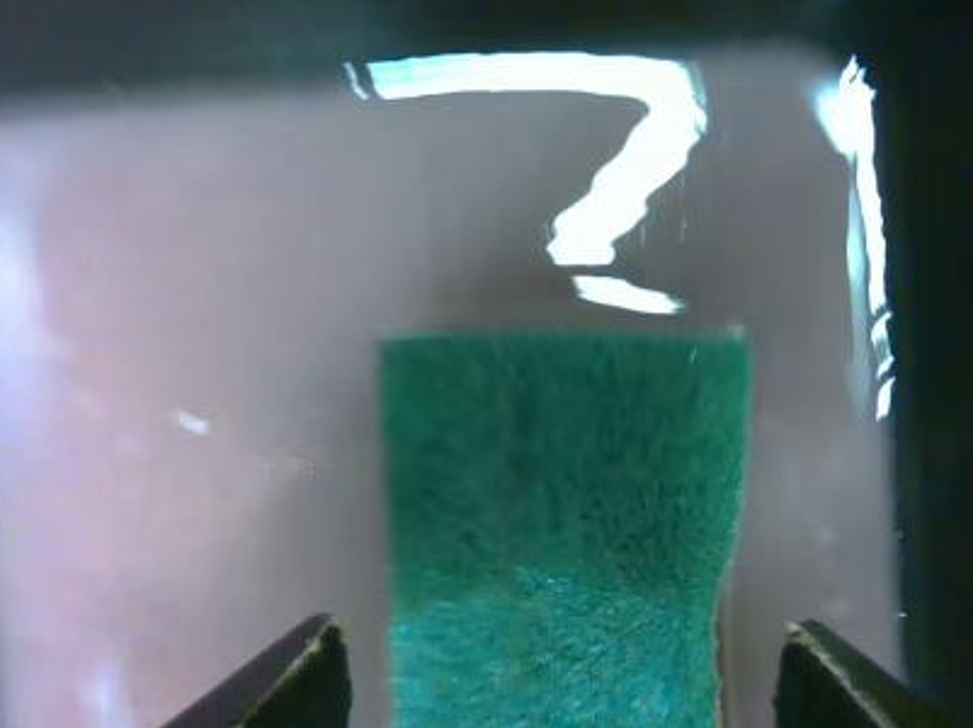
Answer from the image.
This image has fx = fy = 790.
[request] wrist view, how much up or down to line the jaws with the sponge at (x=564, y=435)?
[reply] Up by 1.5 cm
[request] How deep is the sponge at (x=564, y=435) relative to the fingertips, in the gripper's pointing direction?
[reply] 2.9 cm
